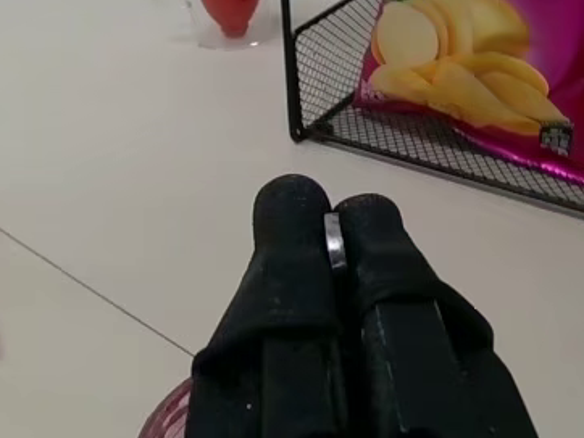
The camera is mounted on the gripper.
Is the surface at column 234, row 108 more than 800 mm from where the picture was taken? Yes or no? no
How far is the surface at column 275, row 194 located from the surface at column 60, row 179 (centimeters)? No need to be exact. Close to 29 cm.
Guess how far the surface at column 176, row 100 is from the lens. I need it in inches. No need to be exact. About 17 in from the camera.
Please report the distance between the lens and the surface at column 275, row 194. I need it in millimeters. 96 mm or so.
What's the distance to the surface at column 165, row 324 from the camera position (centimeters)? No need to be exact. 26 cm from the camera.
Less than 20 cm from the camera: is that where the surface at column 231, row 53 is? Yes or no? no
